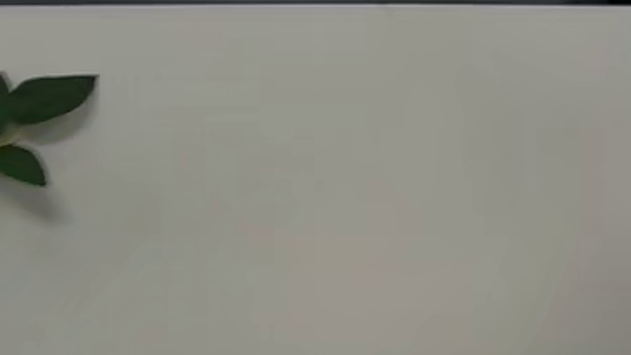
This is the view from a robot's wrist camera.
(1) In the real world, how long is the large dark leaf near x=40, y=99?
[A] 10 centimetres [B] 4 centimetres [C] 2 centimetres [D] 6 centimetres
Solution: D
